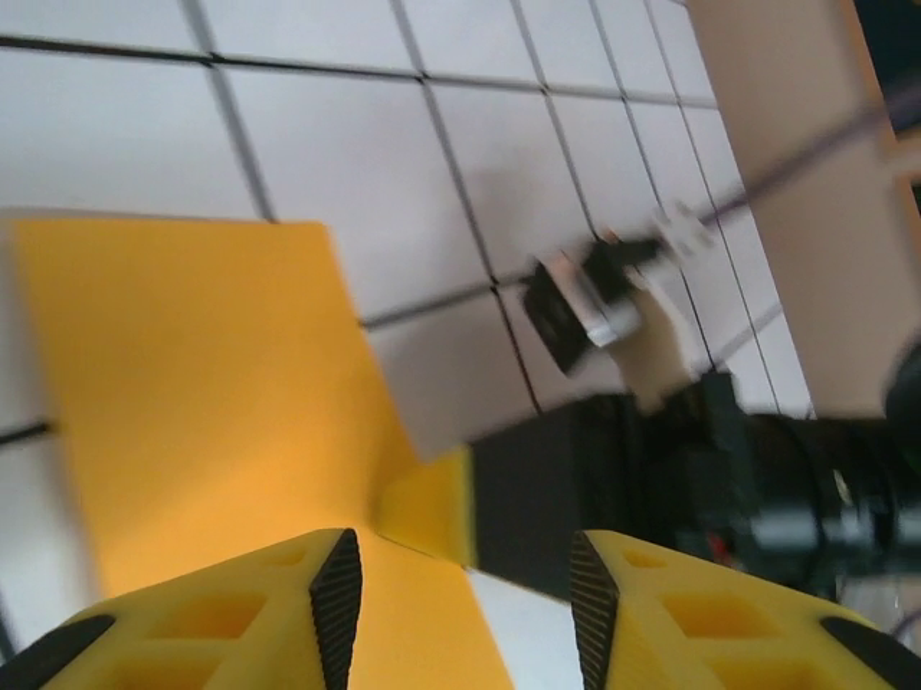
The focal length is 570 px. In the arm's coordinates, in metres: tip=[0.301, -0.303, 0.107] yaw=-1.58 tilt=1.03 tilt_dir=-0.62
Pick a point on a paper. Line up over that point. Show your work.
Paper: at (200, 390)
Spot straight below the gripper: (230, 546)
Error right in the picture ≈ -0.014 m
Error up in the picture ≈ 0.044 m
Picture right, in the arm's axes = (cos(yaw), sin(yaw)) = (cos(-1.58), sin(-1.58)) = (-0.009, -1.000)
Picture up, in the arm's axes = (-sin(yaw), cos(yaw)) = (1.000, -0.009)
Move = error right * picture right + error up * picture up = -0.014 * (-0.009, -1.000) + 0.044 * (1.000, -0.009) = (0.044, 0.014) m
Target = tip + move = (0.301, -0.303) + (0.044, 0.014) = (0.345, -0.289) m
Distance to move = sqrt(0.044^2 + 0.014^2) = 0.046 m
Lined up before the move (within 0.02 m)? 0.046 >= 0.02, so no
